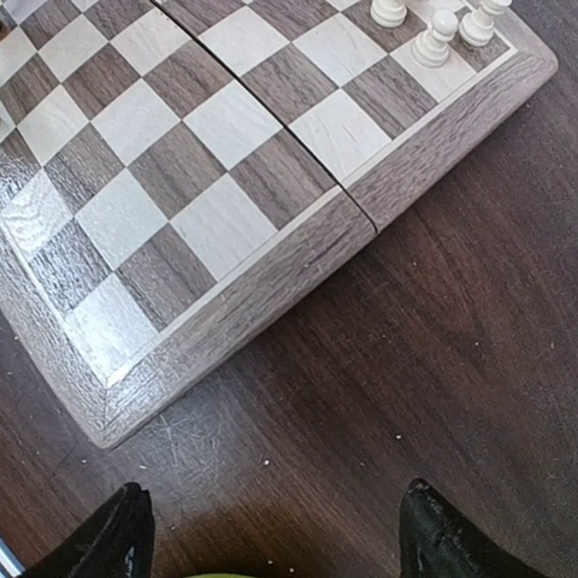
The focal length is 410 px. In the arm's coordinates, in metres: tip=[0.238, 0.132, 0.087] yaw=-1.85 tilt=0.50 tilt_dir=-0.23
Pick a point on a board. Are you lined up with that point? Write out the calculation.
Board: at (193, 159)
Going straight down, the gripper lands at: (278, 427)
Offset right in the picture ≈ -0.030 m
Offset up in the picture ≈ 0.110 m
Picture right, in the arm's axes = (cos(yaw), sin(yaw)) = (cos(-1.85), sin(-1.85)) = (-0.276, -0.961)
Picture up, in the arm's axes = (-sin(yaw), cos(yaw)) = (0.961, -0.276)
Move = offset right × picture right + offset up × picture up = -0.030 × (-0.276, -0.961) + 0.110 × (0.961, -0.276) = (0.114, -0.002) m
Target = tip + move = (0.238, 0.132) + (0.114, -0.002) = (0.352, 0.130) m
Distance to move = √(0.114² + (-0.002)²) = 0.114 m
Lined up (within 0.02 m)? 0.114 ≥ 0.02, so no
